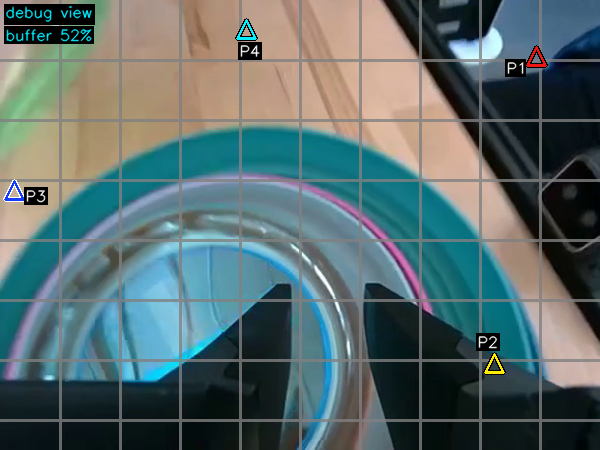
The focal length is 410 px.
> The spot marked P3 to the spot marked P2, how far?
around 31.7 cm
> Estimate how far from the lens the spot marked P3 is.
around 27.7 cm
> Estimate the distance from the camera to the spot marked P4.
around 36.7 cm
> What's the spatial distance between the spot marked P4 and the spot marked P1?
around 162.3 cm
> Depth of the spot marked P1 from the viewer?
around 158.5 cm
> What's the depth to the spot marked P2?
around 6.5 cm
